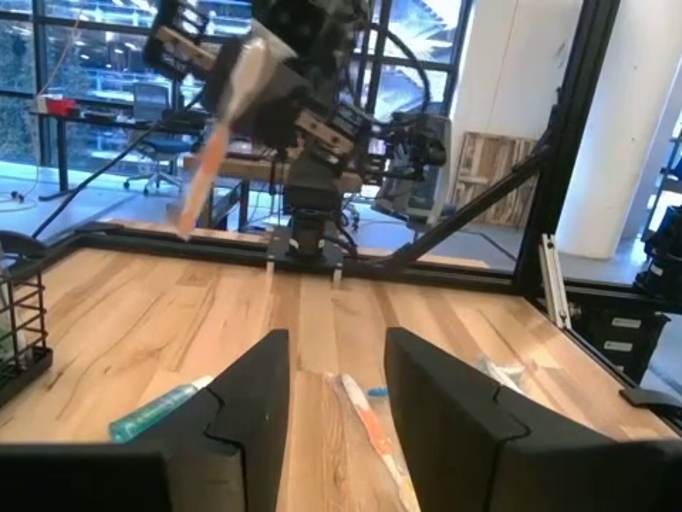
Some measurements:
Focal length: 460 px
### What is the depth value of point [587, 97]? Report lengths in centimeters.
It's roughly 69.8 centimeters from the lens.

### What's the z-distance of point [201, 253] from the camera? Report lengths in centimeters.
Estimated at 72.9 centimeters.

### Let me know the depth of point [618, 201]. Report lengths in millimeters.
Depth: 3752 millimeters.

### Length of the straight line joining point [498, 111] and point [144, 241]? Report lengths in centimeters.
Close to 426.6 centimeters.

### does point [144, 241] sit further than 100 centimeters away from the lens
no

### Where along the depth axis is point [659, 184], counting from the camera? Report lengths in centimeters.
Depth: 401.9 centimeters.

